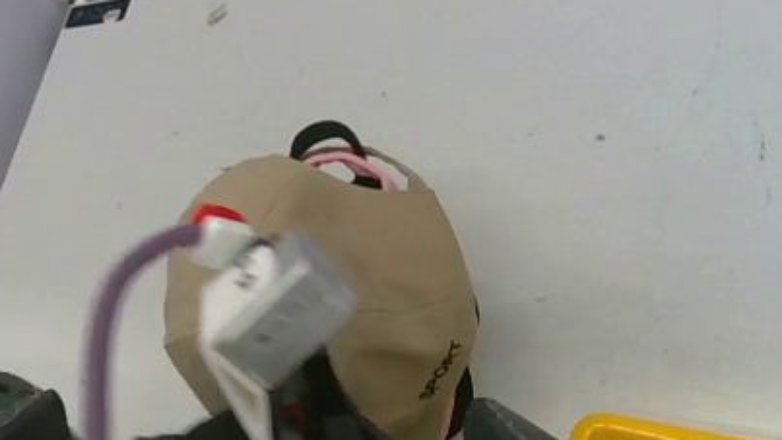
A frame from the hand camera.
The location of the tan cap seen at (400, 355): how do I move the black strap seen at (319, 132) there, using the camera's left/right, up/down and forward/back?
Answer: Right: 43 mm, down: 128 mm, back: 31 mm.
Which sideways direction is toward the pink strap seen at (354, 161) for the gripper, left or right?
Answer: Right.
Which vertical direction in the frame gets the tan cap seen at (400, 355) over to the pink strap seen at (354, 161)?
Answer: Up.
